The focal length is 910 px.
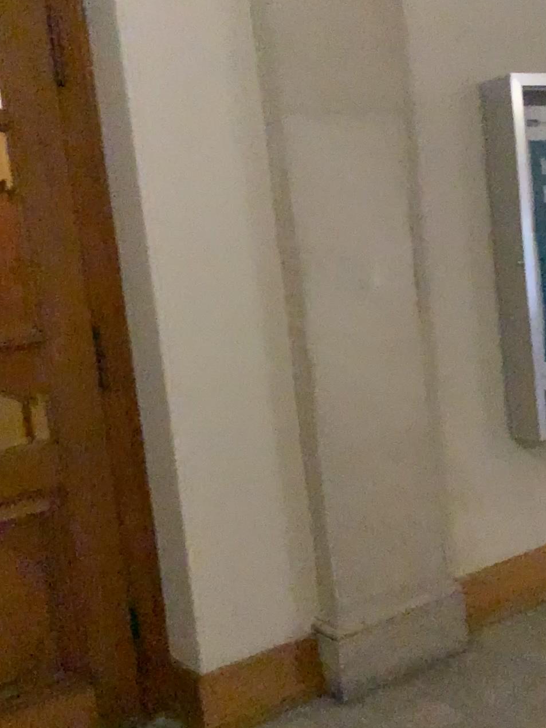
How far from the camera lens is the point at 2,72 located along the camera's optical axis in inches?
115

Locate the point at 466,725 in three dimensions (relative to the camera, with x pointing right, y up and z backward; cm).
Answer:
(63, -118, -296)

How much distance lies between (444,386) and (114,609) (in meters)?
1.53

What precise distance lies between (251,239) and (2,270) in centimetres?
83

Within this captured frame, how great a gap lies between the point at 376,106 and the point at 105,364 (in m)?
1.34

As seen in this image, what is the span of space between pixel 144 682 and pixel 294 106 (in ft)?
6.83

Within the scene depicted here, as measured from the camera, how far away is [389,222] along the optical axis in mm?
3338

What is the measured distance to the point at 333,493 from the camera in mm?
3240

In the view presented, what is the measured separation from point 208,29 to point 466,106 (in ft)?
3.84

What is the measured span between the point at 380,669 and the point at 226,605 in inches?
25.4

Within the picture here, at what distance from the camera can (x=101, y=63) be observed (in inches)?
117

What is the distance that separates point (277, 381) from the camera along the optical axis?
3235 millimetres

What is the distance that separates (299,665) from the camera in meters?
3.29

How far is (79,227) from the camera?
10.1 ft

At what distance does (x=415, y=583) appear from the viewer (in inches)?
136

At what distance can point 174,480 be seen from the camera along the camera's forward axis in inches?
120

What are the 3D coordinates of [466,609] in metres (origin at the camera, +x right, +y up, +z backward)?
(0.78, -0.99, -3.65)

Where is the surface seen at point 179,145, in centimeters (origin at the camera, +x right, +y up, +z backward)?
(-31, 72, -300)
